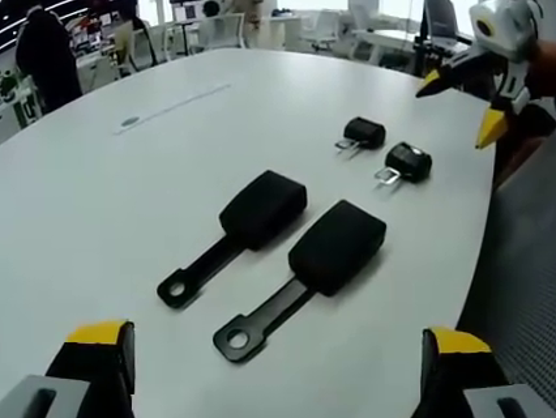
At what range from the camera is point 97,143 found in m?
0.410

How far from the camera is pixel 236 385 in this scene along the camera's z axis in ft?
0.503

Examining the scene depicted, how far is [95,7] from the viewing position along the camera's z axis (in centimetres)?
274.9

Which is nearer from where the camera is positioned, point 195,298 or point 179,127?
point 195,298

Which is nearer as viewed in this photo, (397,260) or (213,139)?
(397,260)

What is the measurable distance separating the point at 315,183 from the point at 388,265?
12.5 cm

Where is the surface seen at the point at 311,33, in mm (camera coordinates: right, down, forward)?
(457, -2373, 3210)

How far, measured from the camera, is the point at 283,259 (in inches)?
9.06

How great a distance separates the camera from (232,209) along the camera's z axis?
0.240 metres

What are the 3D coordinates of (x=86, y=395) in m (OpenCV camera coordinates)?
(-0.053, 0.053, 0.051)

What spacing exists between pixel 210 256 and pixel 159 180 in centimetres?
14.4

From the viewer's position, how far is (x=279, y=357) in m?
0.169

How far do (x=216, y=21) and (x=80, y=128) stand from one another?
2803mm

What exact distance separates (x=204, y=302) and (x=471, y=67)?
415mm

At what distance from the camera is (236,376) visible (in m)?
0.158

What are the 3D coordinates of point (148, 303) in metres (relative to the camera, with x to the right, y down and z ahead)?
(-0.104, 0.077, 0.197)

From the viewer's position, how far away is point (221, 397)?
147mm

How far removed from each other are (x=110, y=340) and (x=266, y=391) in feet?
0.374

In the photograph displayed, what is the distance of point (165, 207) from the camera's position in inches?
11.04

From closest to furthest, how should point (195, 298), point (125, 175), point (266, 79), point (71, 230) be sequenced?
point (195, 298)
point (71, 230)
point (125, 175)
point (266, 79)

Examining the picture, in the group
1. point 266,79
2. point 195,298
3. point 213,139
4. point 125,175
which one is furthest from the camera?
point 266,79

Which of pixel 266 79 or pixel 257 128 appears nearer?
pixel 257 128

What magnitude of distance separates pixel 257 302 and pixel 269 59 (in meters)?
0.778
